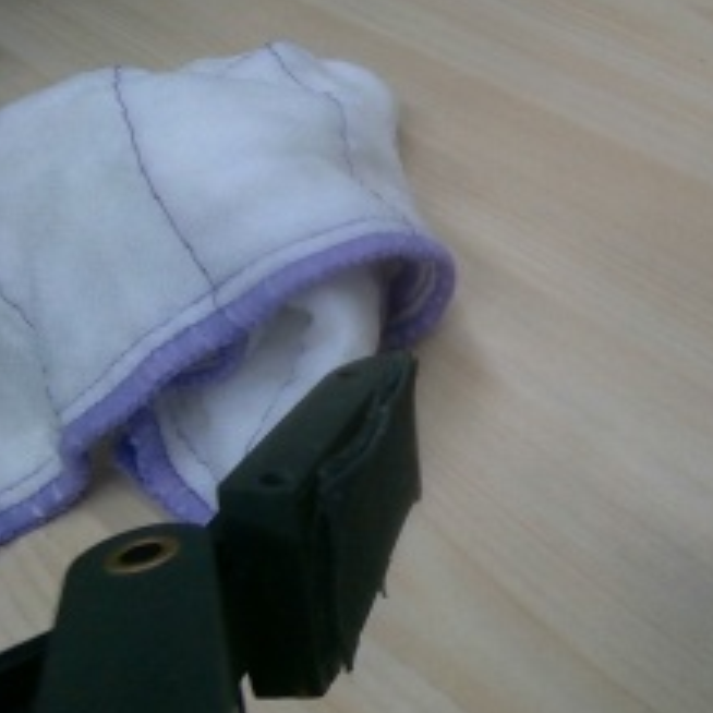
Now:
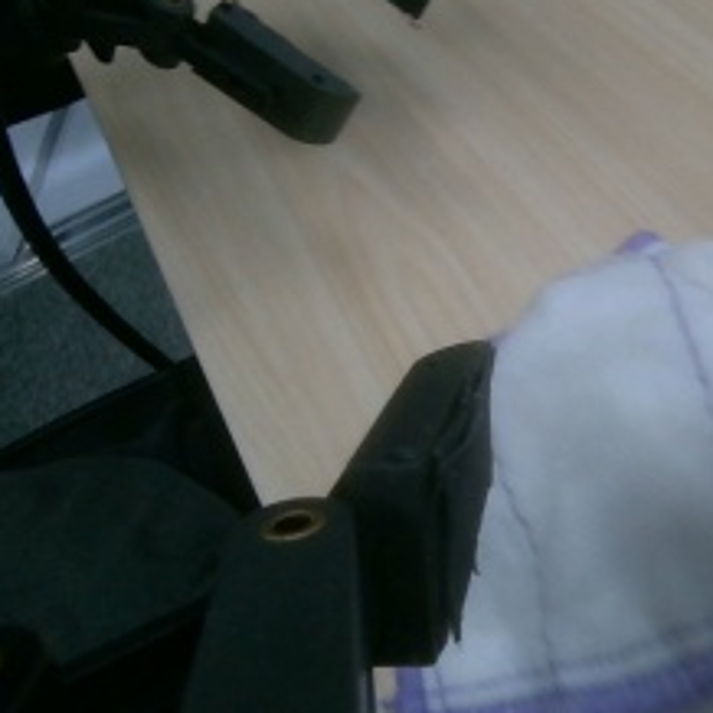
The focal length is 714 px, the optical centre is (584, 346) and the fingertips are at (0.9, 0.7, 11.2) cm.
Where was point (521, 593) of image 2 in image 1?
[35, 373]
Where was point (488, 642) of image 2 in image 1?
[30, 437]
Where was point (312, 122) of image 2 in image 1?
out of view
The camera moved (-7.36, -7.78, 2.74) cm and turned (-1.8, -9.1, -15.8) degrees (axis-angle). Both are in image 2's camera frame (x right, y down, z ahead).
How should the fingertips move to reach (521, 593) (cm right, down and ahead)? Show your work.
Match in image 1: (35, 373)
Lens distortion: small
With the camera's turn undone = (35, 373) rotated by (1.8, 9.1, 15.8) degrees = (209, 228)
Shift in y = 228 − 593 = -365 px
Pixels from centre = 228 − 346 = -118 px
Depth = (focal length × move down − pixels from centre × move ahead) ÷ shift = (714 × (-7.78) − (-118) × 2.74) ÷ (-365) = (-5554.92 − (-323.32)) ÷ (-365) = -5231.6 ÷ (-365) = 14.3 cm
Right of the camera = (x − centre x) × depth ÷ focal length = (521 − 584) × 14.3 ÷ 714 = -1.3 cm
Down from the camera = (y − centre y) × depth ÷ focal length = (593 − 346) × 14.3 ÷ 714 = 4.9 cm
From the fingertips = (right, down, depth) − fingertips = (-1.3, 4.9, 14.3) − (0.9, 0.7, 11.2) = (-2.2, 4.2, 3.1) cm
Is that point where the fingertips would close? no
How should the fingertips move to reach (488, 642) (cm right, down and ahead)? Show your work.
Match in image 1: (30, 437)
Lens distortion: small
With the camera's turn undone = (30, 437) rotated by (1.8, 9.1, 15.8) degrees = (192, 283)
Shift in y = 283 − 642 = -359 px
Pixels from centre = 283 − 346 = -63 px
Depth = (focal length × move down − pixels from centre × move ahead) ÷ shift = (714 × (-7.78) − (-63) × 2.74) ÷ (-359) = (-5554.92 − (-172.62)) ÷ (-359) = -5382.3 ÷ (-359) = 15.0 cm
Right of the camera = (x − centre x) × depth ÷ focal length = (488 − 584) × 15.0 ÷ 714 = -2.0 cm
Down from the camera = (y − centre y) × depth ÷ focal length = (642 − 346) × 15.0 ÷ 714 = 6.2 cm
From the fingertips = (right, down, depth) − fingertips = (-2.0, 6.2, 15.0) − (0.9, 0.7, 11.2) = (-2.9, 5.5, 3.8) cm
Is that point where the fingertips would close? no
